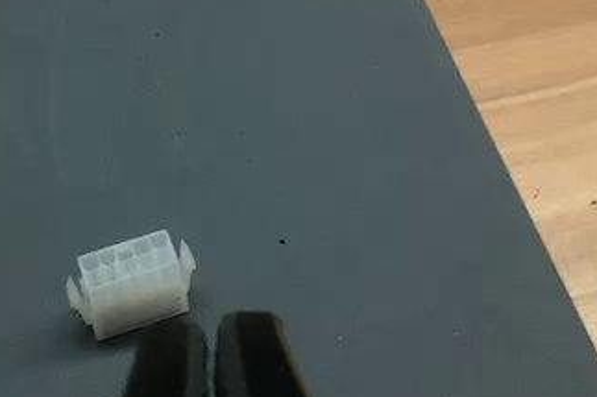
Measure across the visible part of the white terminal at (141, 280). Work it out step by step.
Real span: about 3.1 cm
Opposite edges: (70, 305), (194, 263)
Span in pixels = sqrt((194 - 70)^2 + (305 - 263)^2) = 131 px
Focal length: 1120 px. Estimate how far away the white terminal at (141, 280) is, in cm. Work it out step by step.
Depth = focal length * real span / span in pixels = 1120 * 3.1 / 131 = 26.5 cm
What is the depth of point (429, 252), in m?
0.279
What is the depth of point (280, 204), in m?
0.290
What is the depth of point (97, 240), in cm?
28.7
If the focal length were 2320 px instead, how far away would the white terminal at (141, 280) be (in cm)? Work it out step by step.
Depth = focal length * real span / span in pixels = 2320 * 3.1 / 131 = 54.9 cm
